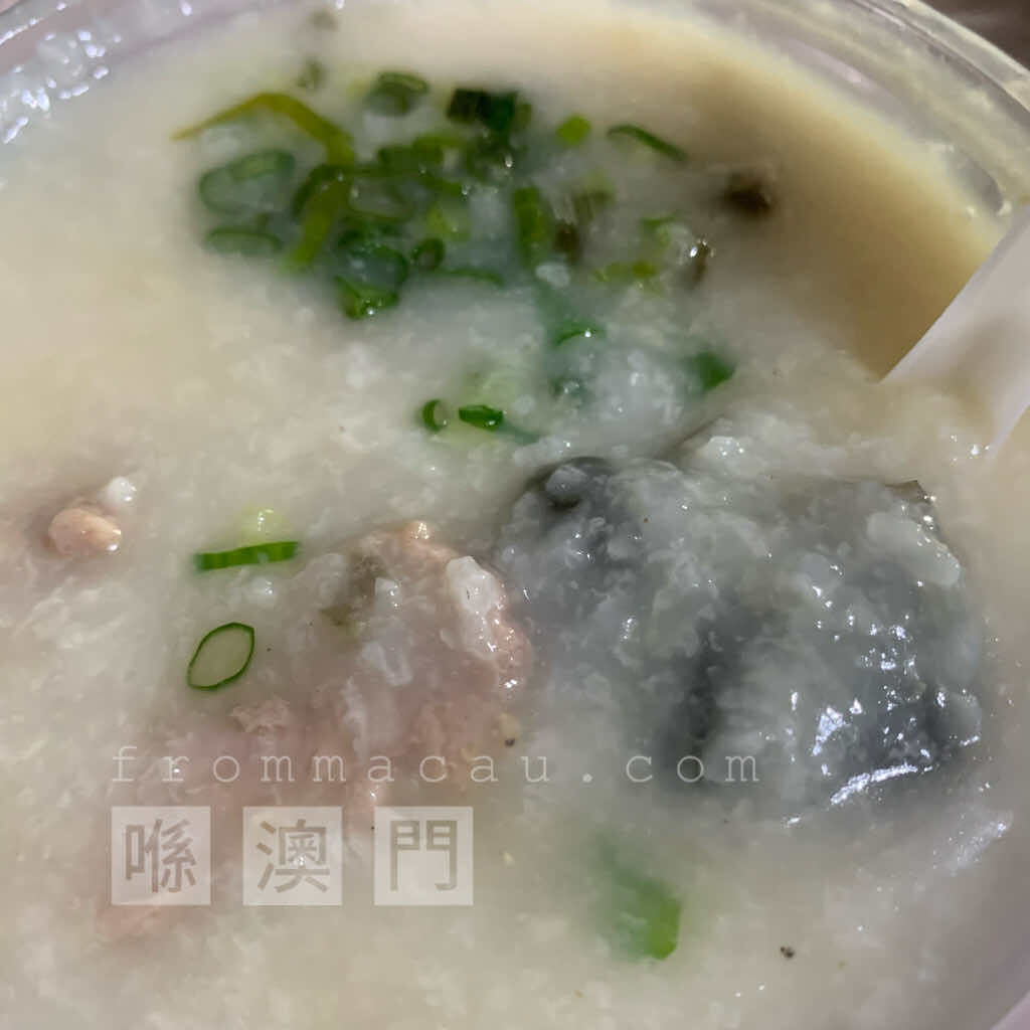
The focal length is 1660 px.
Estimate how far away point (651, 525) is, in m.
0.149
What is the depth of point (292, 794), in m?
0.143
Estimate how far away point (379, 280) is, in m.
0.174
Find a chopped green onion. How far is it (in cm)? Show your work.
Position in the image: (290, 112)
Edge pixels: (180, 130), (349, 134)
Apparent span = sqrt((349 - 180)**2 + (134 - 130)**2) = 169 px
True span ~ 1.9 cm
Depth = focal length * true span / apparent span = 1660 * 1.9 / 169 = 18.7 cm
